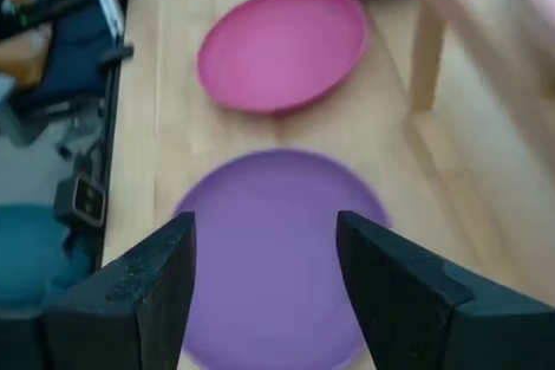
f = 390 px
Q1. If the jaws kept going straight ahead, would they pass within 20 mm of the pink plate at <282, 49>? (Y/N)
A1. N

Q2. What lateral offset do the fingertips have to make up to be aligned with the purple plate at <273, 322>? Give it in millimeters.
A2. 21 mm right

Q3. What is the depth gap between the gripper fingertips and the purple plate at <273, 322>, along the approach direction only? Give it in millimeters.
A3. 141 mm

Q4. Depth reading at the pink plate at <282, 49>? Give it in millimeters.
A4. 461 mm

